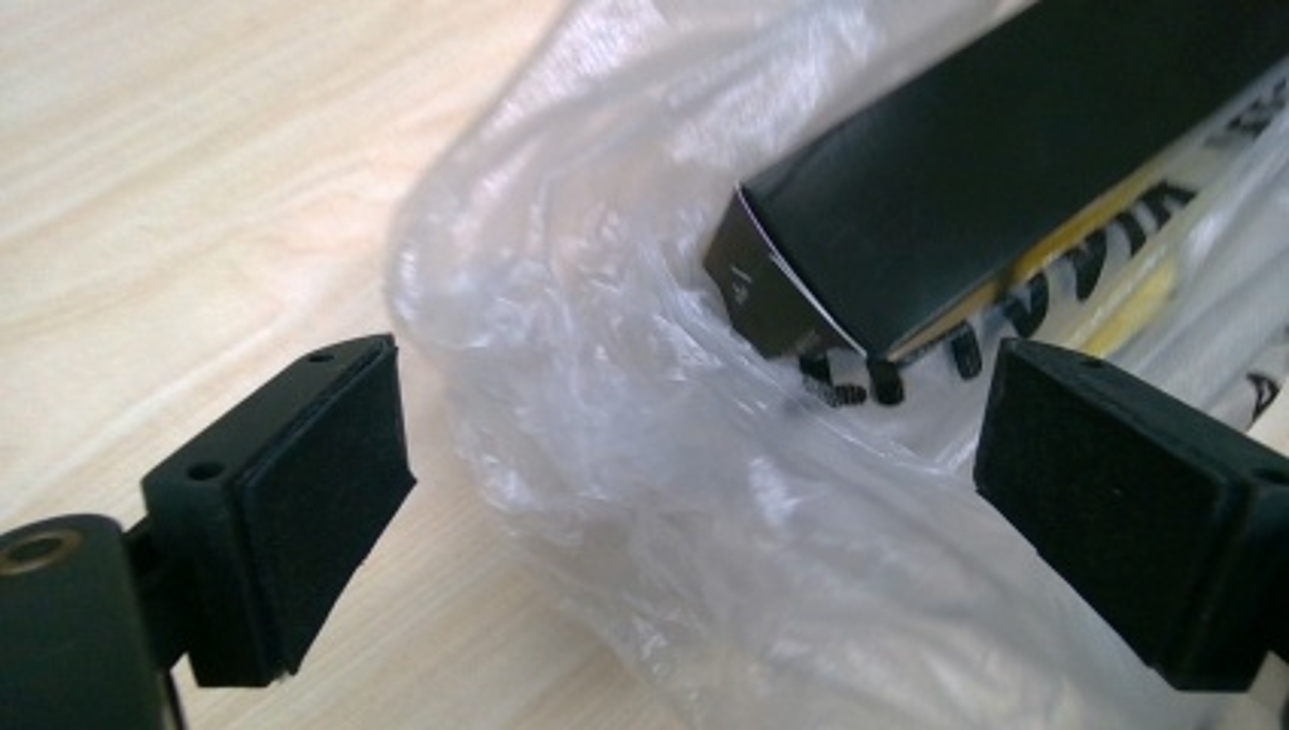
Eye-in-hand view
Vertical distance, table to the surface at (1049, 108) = 51mm
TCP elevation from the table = 75mm
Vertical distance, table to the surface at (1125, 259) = 21mm
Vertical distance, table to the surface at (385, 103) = 0mm
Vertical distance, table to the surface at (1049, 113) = 51mm
